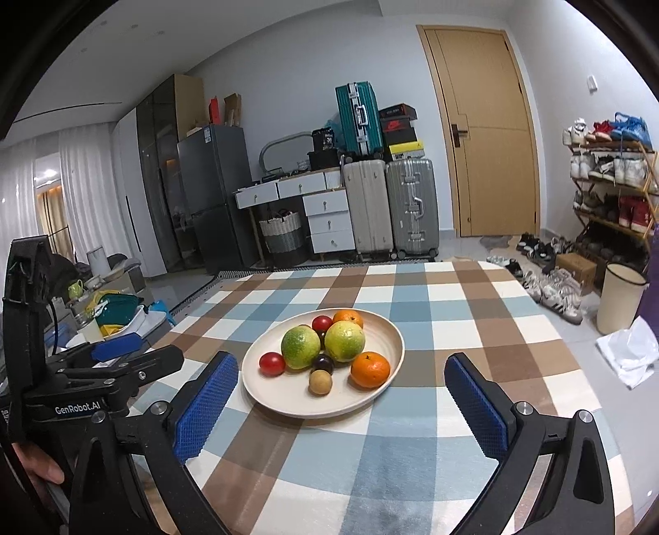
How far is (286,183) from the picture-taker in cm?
183.0

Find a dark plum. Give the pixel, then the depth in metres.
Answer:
[322, 364], 0.273 metres

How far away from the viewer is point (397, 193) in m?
1.674

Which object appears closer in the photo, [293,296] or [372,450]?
[372,450]

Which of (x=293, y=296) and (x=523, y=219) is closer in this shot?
(x=293, y=296)

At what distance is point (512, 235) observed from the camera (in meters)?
2.011

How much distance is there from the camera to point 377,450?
187 mm

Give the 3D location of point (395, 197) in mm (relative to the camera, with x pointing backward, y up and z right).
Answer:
(-1701, 627, 382)

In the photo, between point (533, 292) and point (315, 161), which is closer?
point (533, 292)

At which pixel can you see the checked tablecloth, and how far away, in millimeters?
[453,312], 363 millimeters

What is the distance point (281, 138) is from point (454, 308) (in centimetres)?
238.7

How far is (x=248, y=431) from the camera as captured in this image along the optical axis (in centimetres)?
21.9

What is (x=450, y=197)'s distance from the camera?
6.672 feet

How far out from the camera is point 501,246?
1794mm

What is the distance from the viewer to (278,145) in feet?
6.921

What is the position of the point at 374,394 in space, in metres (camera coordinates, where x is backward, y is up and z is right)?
(-0.216, -0.101, 0.030)

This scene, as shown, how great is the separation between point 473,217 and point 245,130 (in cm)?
243.0

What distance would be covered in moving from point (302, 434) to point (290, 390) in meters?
0.063

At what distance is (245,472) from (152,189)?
3.208m

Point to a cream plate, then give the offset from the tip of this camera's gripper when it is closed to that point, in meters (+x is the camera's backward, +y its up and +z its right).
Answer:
[288,401], offset (-0.122, -0.091, -0.059)
